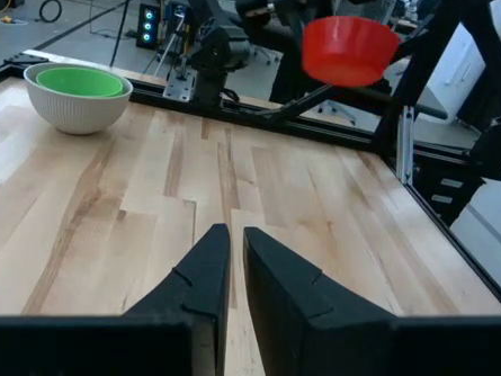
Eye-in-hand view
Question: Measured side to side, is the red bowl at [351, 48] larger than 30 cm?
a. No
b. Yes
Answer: a

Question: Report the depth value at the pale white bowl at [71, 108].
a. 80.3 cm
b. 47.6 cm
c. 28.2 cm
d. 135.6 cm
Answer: b

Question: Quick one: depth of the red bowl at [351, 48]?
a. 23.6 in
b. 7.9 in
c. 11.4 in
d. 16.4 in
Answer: d

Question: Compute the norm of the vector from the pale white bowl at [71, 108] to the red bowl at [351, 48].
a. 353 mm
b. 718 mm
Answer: a

